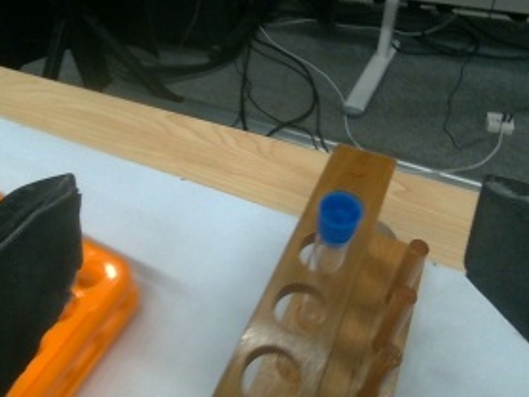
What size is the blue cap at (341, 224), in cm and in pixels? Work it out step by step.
Physical size: about 2.1 cm
Edge pixels: (341, 192), (341, 245)
Apparent size = 245 - 192 = 53 px
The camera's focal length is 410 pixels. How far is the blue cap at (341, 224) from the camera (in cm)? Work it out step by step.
Depth = focal length * physical size / apparent size = 410 * 2.1 / 53 = 16.2 cm
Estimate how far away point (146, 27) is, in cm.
148.4
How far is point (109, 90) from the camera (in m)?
1.637
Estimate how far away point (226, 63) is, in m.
1.708
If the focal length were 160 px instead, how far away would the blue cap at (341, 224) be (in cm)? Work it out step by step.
Depth = focal length * physical size / apparent size = 160 * 2.1 / 53 = 6.3 cm
